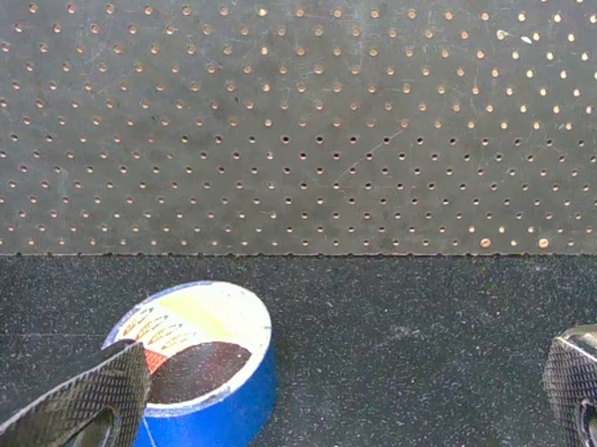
Measured only along the gripper's pointing direction, how far away from the fingertips is the tape roll @ (201, 323)? No need to be exact. 0.13 meters
The tape roll @ (201, 323), left of the hand or right of it? Left
How far must I translate sideways so my jaws align with the pegboard @ (187, 111)? No need to be exact. Left by 0.12 meters
